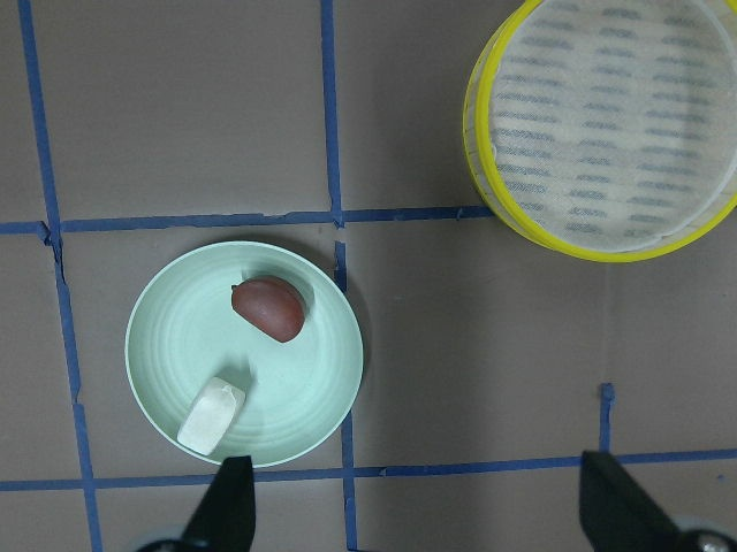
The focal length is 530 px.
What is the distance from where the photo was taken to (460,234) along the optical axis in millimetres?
466

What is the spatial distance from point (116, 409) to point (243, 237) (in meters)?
0.198

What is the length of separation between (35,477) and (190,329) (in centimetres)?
20.9

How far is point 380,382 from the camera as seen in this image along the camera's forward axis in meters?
0.488

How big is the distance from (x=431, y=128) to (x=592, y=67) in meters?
0.134

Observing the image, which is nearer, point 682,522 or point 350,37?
point 350,37

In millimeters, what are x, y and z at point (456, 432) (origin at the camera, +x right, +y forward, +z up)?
(79, 498, -145)

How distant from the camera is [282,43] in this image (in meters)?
0.436

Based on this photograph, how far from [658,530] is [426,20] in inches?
16.48

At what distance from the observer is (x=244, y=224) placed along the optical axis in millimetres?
460

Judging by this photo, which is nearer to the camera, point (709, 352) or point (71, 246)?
point (71, 246)

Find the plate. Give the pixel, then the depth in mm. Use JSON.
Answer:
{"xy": [312, 381], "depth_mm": 482}

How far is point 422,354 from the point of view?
484 mm

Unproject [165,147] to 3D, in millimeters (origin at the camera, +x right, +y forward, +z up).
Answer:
(-173, 447, 109)

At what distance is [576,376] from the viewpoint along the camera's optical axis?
0.492 meters

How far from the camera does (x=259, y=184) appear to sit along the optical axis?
0.454 m

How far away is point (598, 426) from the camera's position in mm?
501
